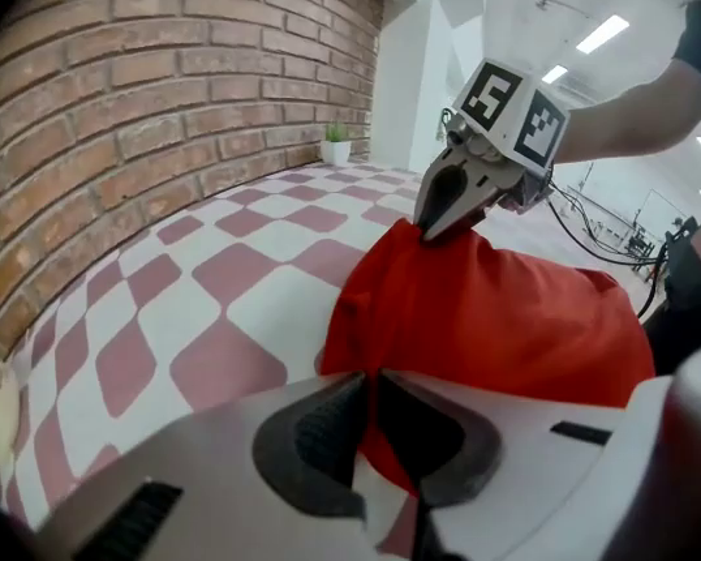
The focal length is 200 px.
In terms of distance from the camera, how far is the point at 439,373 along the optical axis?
0.124 metres

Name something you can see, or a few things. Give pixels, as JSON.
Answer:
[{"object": "brick wall", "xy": [121, 99]}]

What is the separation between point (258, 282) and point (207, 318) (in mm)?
57

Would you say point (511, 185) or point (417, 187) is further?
point (417, 187)

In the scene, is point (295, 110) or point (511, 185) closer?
point (511, 185)

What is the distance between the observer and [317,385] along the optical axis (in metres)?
0.089

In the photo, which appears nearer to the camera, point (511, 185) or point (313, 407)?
point (313, 407)

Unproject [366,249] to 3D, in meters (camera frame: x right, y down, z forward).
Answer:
(0.019, -0.036, 0.226)

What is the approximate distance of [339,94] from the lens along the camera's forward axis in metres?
0.488

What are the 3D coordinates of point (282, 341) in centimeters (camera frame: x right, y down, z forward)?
(-5.1, 4.5, 14.1)

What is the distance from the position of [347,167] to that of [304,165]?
12.9 cm

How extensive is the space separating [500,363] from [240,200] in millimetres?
437

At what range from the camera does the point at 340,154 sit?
51.1 centimetres

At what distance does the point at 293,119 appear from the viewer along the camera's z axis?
0.419m

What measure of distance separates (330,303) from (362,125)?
0.808m

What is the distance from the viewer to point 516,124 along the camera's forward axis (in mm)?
88

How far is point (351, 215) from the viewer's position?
0.288 m

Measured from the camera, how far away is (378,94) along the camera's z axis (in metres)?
0.607
